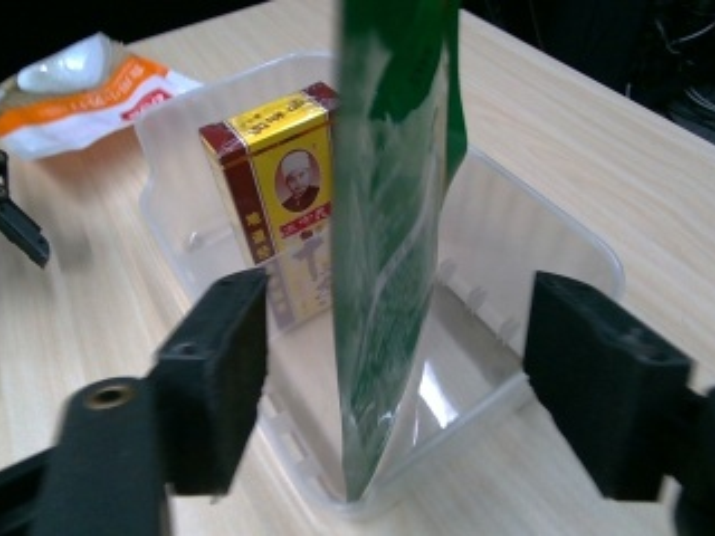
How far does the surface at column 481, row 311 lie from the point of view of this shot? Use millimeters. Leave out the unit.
277
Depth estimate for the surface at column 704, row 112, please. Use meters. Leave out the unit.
1.428
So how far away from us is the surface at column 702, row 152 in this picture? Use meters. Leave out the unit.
0.365
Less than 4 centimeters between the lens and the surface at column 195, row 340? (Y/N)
N
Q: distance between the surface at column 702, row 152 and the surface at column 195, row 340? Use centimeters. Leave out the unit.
41.9
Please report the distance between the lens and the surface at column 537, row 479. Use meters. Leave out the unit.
0.224
